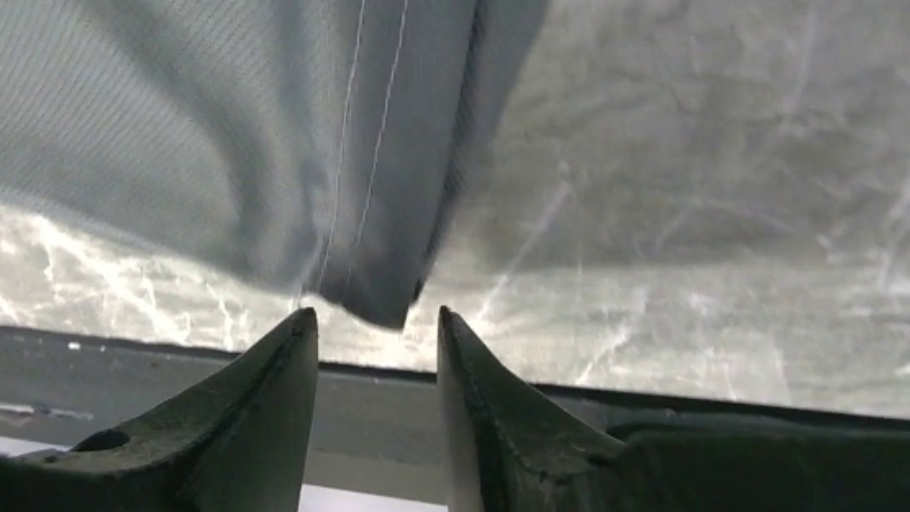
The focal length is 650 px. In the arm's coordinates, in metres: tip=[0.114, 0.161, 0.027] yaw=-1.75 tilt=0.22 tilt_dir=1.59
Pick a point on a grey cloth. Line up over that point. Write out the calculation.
Grey cloth: at (241, 63)
Spot straight below the gripper: (394, 260)
Error right in the image ≈ -0.030 m
Error up in the image ≈ 0.053 m
Image right, in the arm's axes = (cos(yaw), sin(yaw)) = (cos(-1.75), sin(-1.75)) = (-0.178, -0.984)
Image up, in the arm's axes = (-sin(yaw), cos(yaw)) = (0.984, -0.178)
Move = error right × image right + error up × image up = -0.030 × (-0.178, -0.984) + 0.053 × (0.984, -0.178) = (0.057, 0.020) m
Target = tip + move = (0.114, 0.161) + (0.057, 0.020) = (0.171, 0.181) m
Distance to move = √(0.057² + 0.020²) = 0.060 m
Lined up to begin with (within 0.02 m)? 0.060 ≥ 0.02, so no
